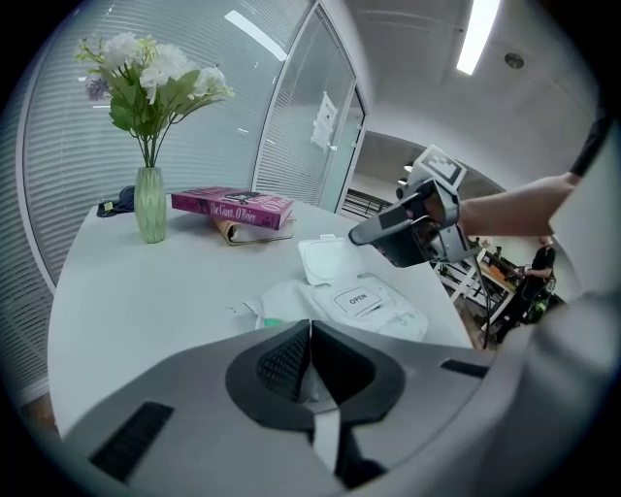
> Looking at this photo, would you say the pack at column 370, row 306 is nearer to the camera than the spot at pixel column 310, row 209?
yes
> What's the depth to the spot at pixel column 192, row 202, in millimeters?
Around 231 millimeters.
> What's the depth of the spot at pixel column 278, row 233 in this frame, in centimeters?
Its depth is about 32.3 centimeters.
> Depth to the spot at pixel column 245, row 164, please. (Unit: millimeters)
Maybe 734 millimeters.
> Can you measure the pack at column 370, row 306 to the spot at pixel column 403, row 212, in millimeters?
My estimate is 118 millimeters.
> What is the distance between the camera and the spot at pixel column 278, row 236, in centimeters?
Around 32.6 centimeters.
